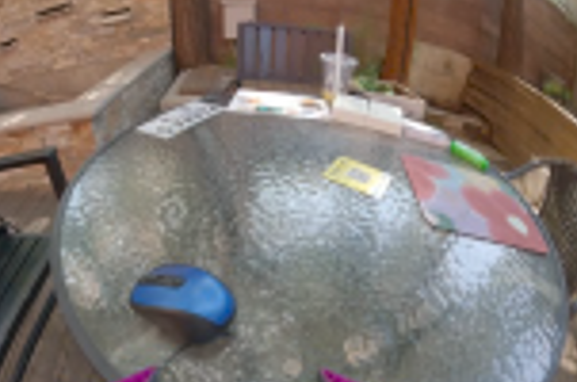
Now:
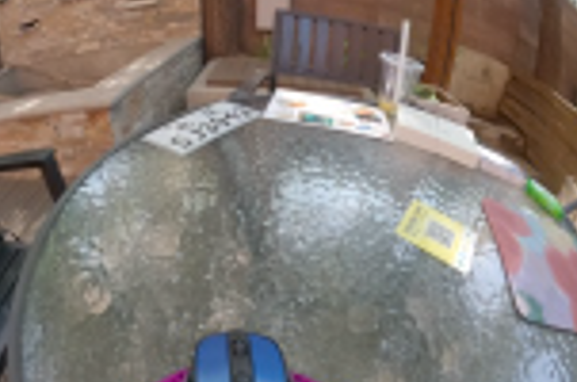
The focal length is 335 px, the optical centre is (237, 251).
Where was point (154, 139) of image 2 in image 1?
[142, 130]
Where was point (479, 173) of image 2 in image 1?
[406, 140]
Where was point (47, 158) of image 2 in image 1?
[51, 155]
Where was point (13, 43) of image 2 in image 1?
out of view
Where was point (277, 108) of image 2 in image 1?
[237, 104]
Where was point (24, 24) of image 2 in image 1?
[2, 43]
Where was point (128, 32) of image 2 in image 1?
[102, 48]
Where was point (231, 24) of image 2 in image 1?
[199, 36]
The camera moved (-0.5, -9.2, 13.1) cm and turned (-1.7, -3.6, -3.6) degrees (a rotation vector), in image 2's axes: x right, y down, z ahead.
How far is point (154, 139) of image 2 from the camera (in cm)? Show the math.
In image 1: (142, 130)
Lens distortion: too large to triangulate
Depth ≈ 43.9 cm
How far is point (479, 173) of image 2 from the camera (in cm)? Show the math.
In image 1: (406, 140)
Lens distortion: too large to triangulate
Depth ≈ 41.5 cm
